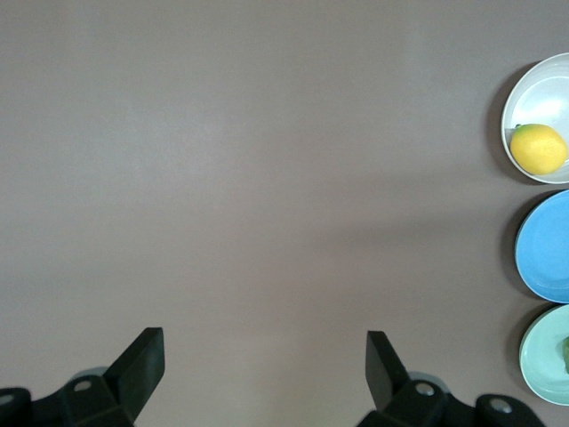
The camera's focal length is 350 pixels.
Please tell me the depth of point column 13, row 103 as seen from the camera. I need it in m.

About 0.542 meters.

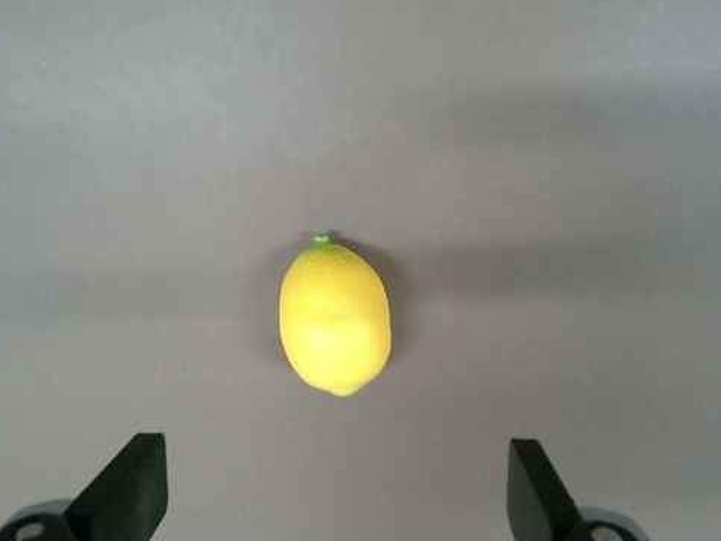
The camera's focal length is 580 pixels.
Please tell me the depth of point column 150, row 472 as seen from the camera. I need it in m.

About 0.144 meters.

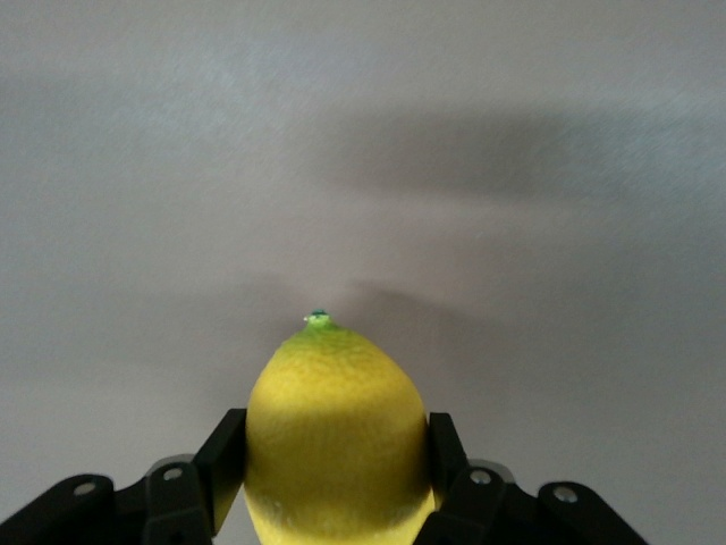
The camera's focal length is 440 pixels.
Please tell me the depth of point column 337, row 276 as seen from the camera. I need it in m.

About 0.187 meters.

